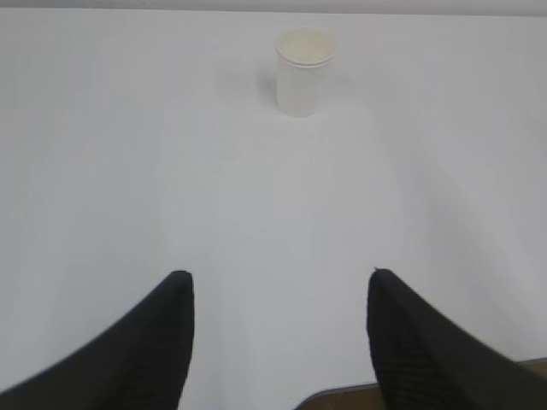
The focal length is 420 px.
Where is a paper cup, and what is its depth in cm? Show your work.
Position in the image: (304, 49)
Endpoints: (305, 28), (305, 115)
Span in the image = 115 - 28 = 87 px
Actual span ≈ 10.0 cm
Depth = focal length · actual span / span in the image = 420 · 10.0 / 87 = 48.3 cm
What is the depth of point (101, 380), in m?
0.070
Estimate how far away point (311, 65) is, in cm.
45.6
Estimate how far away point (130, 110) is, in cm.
50.3
